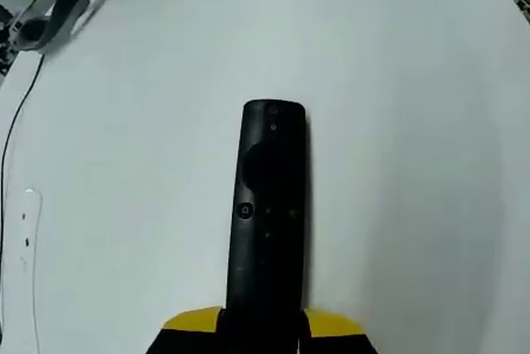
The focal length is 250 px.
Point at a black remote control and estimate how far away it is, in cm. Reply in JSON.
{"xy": [260, 321], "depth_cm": 10.2}
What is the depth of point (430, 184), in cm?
13.1
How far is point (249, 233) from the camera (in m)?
0.117
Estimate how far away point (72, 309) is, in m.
0.160
